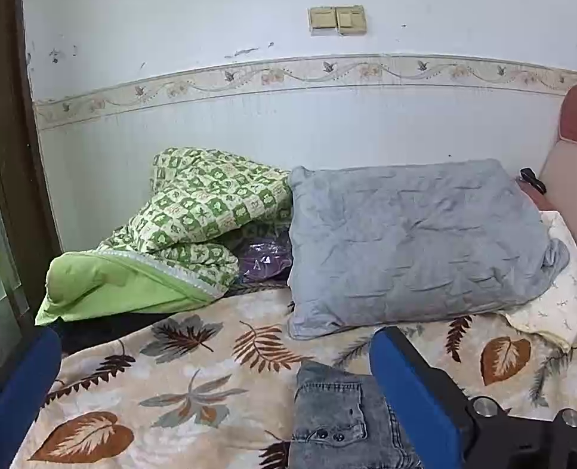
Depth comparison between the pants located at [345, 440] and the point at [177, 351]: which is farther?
the point at [177, 351]
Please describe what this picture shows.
The picture shows a leaf-patterned surface resembling a bed, holding a large grey quilted item, green patterned fabric and a grey denim garment, with the blue and black jaws of a gripper in the foreground.
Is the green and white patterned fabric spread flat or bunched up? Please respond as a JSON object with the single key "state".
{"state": "bunched up"}
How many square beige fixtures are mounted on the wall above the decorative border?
Two fixtures
